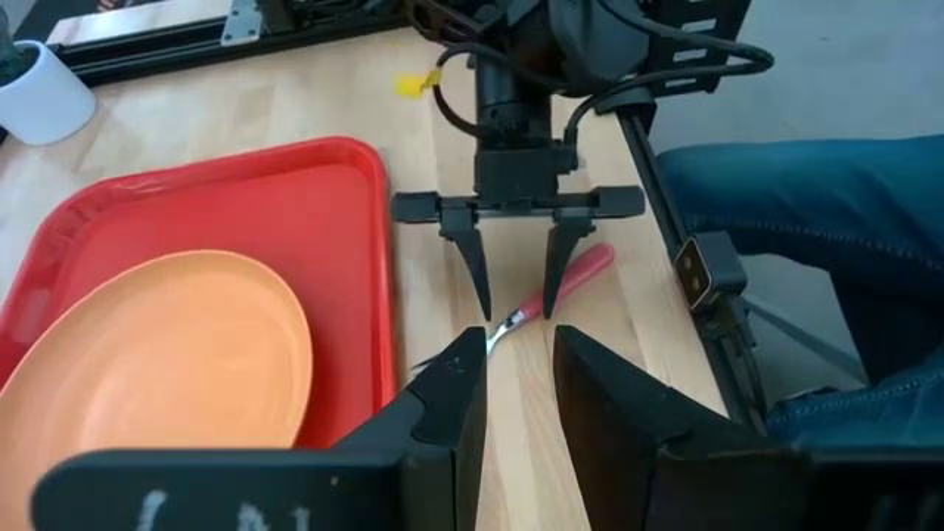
**Question:** Suppose the planner mirrors the frame horizontally. Which side, right or left, holds the tray @ (283, 205)?
**Answer:** right

**Question:** If someone slid the handle @ (592, 263) farther out on the gripper's same side, would it move left or right as seen by the camera?
**Answer:** right

**Question:** Would a gripper starting at the right edge of the image have more or less risk of hitting the plate @ (168, 366) than one at the left edge?
**Answer:** less

